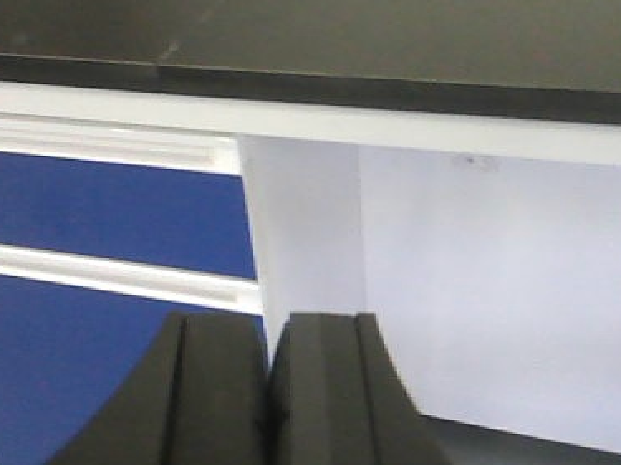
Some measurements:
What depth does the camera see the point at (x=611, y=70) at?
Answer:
505 millimeters
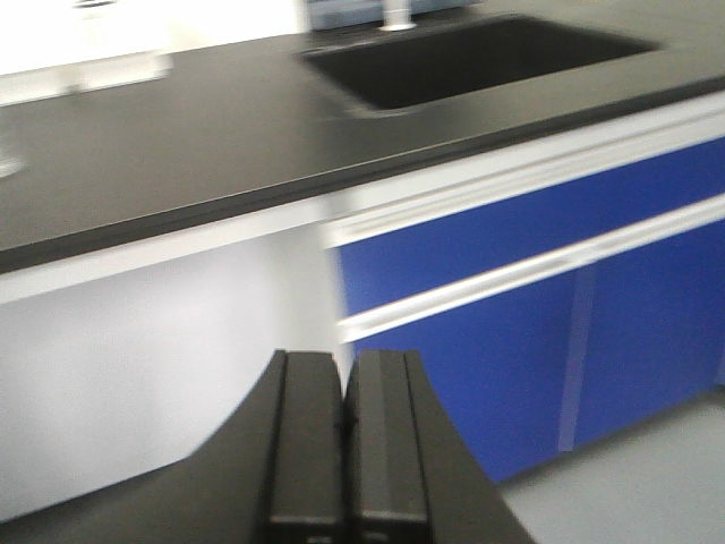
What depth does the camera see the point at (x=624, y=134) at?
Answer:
701 millimeters
